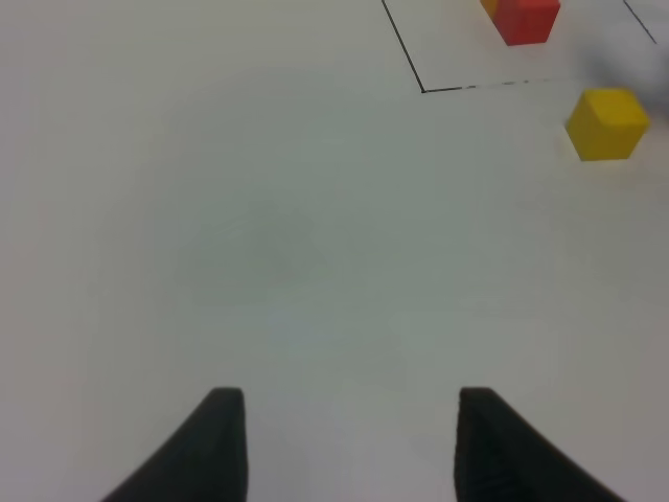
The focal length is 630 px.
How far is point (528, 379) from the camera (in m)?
0.378
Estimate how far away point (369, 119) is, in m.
0.514
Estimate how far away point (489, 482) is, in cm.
10.2
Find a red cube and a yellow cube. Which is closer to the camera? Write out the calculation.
Red cube: pixel (524, 21), depth: about 57.8 cm
Yellow cube: pixel (607, 124), depth: about 47.4 cm
Comparison: 47.4 < 57.8
Closer: yellow cube
